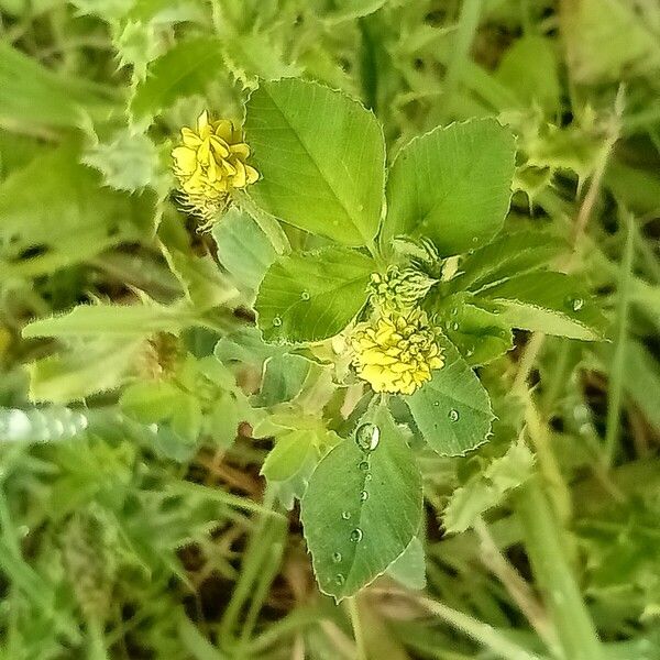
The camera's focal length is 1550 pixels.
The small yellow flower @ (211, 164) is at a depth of 0.110m.
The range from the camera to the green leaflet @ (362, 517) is 0.115m.
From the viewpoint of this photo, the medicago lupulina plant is 0.110m away.
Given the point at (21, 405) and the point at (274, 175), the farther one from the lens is the point at (21, 405).
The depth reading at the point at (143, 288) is 0.159m.
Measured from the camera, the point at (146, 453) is 0.155m away.
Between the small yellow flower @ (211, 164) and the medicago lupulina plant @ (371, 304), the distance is 0.015m.
